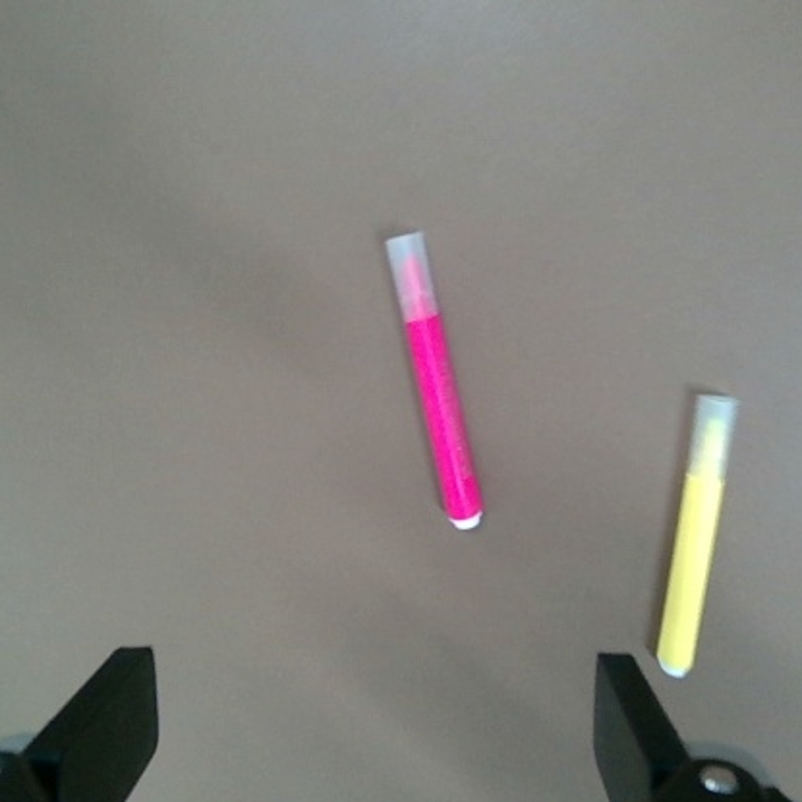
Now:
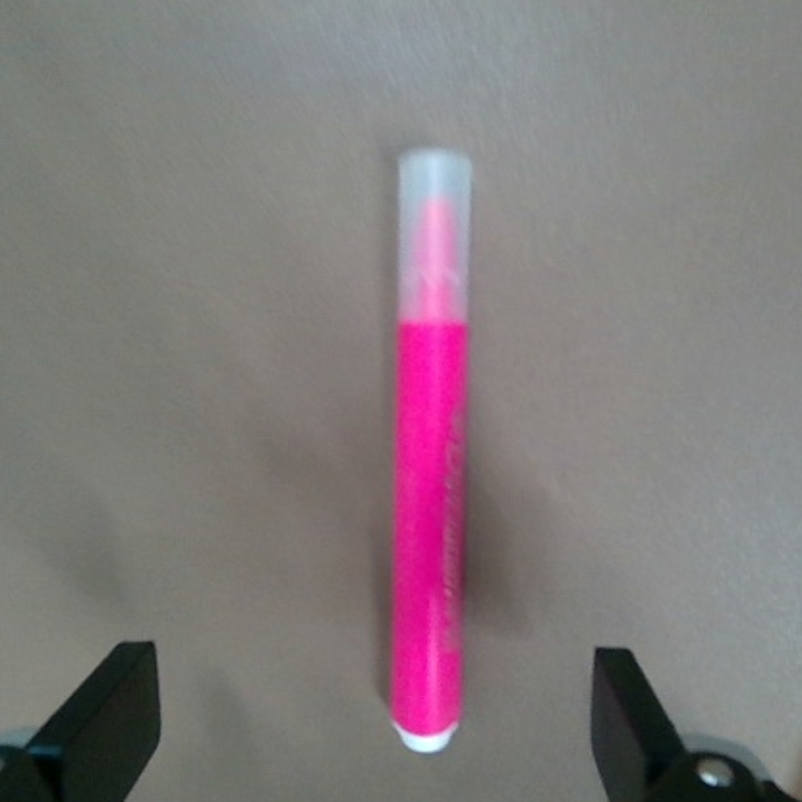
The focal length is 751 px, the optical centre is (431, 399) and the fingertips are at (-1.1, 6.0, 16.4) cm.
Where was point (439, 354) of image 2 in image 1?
[428, 335]
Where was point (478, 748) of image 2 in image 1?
[499, 526]
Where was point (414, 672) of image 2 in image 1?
[451, 488]
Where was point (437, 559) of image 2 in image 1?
[450, 432]
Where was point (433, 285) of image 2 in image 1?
[417, 300]
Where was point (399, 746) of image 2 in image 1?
[453, 531]
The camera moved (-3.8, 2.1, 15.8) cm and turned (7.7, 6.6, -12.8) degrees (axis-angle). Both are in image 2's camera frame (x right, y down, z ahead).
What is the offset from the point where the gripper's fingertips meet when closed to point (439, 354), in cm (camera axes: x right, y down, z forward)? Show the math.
In image 1: (428, 335)
Lens distortion: small
With the camera's turn undone = (428, 335) rotated by (-7.7, -6.6, 12.8) degrees = (345, 427)
Disparity in x = 345 - 439 = -94 px
Pixels from centre = 345 - 431 = -86 px
Depth = (focal length × move right - pixels from centre × move ahead) / disparity = (751 × (-3.8) - (-86) × 15.8) / (-94) = (-2853.8 - (-1358.8)) / (-94) = -1495 / (-94) = 15.9 cm
Right of the camera = (x - centre x) × depth / focal length = (439 - 431) × 15.9 / 751 = 0.2 cm
Down from the camera = (y - centre y) × depth / focal length = (354 - 399) × 15.9 / 751 = -1.0 cm
From the fingertips = (right, down, depth) - fingertips = (0.2, -1.0, 15.9) - (-1.1, 6.0, 16.4) = (1.3, -7.0, -0.5) cm
Would the fingertips close on that exact spot? no
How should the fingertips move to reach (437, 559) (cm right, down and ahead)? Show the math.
In image 1: (450, 432)
Lens distortion: small
With the camera's turn undone = (450, 432) rotated by (-7.7, -6.6, 12.8) degrees = (344, 528)
Disparity in x = 344 - 437 = -93 px
Pixels from centre = 344 - 431 = -87 px
Depth = (focal length × move right - pixels from centre × move ahead) / disparity = (751 × (-3.8) - (-87) × 15.8) / (-93) = (-2853.8 - (-1374.6)) / (-93) = -1479.2 / (-93) = 15.9 cm
Right of the camera = (x - centre x) × depth / focal length = (437 - 431) × 15.9 / 751 = 0.1 cm
Down from the camera = (y - centre y) × depth / focal length = (559 - 399) × 15.9 / 751 = 3.4 cm
From the fingertips = (right, down, depth) - fingertips = (0.1, 3.4, 15.9) - (-1.1, 6.0, 16.4) = (1.2, -2.6, -0.5) cm
Would the fingertips close on that exact spot? no
